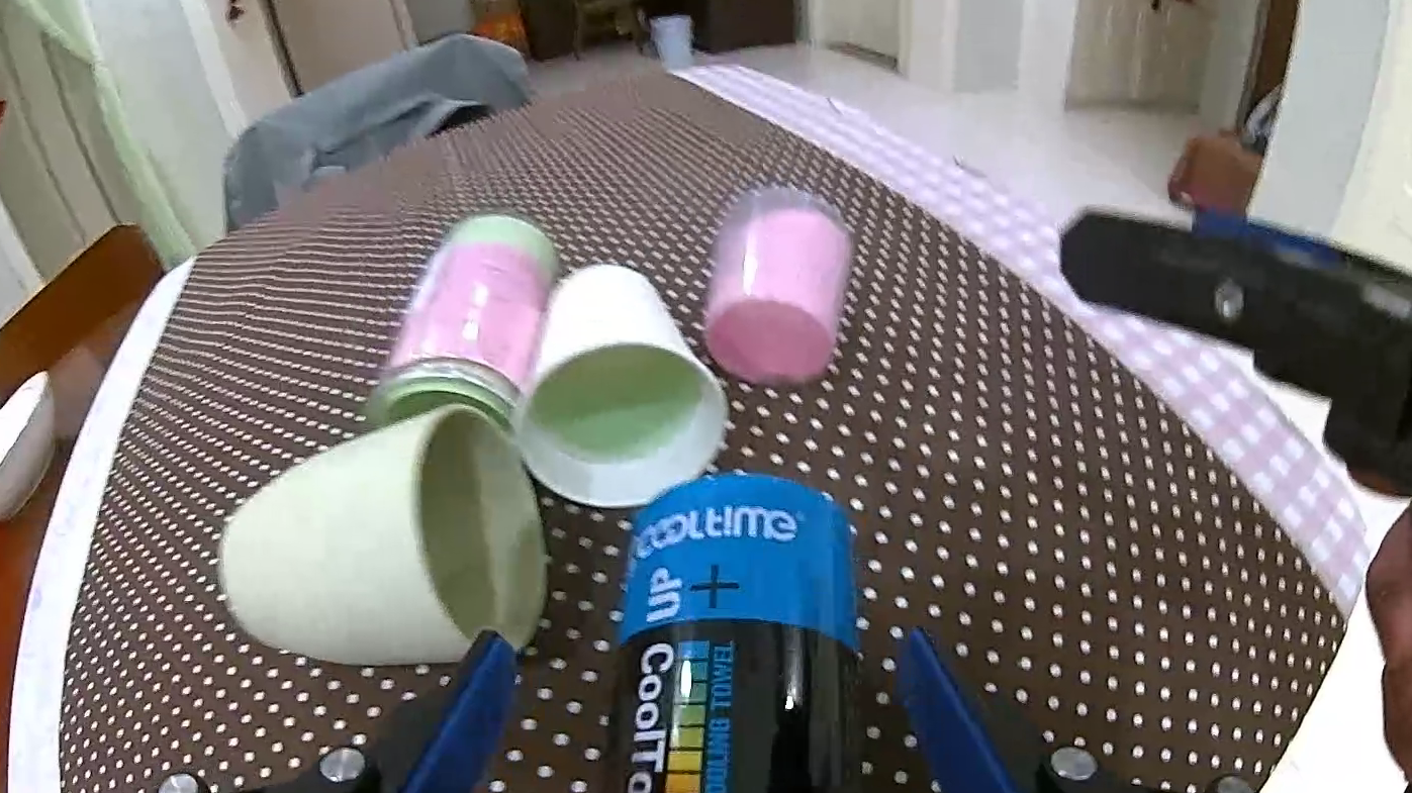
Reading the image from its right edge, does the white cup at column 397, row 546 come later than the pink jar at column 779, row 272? yes
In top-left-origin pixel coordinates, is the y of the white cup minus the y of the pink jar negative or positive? positive
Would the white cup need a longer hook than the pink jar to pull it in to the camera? no
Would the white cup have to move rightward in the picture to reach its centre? yes
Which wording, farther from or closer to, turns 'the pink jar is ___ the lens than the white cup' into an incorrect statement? closer to
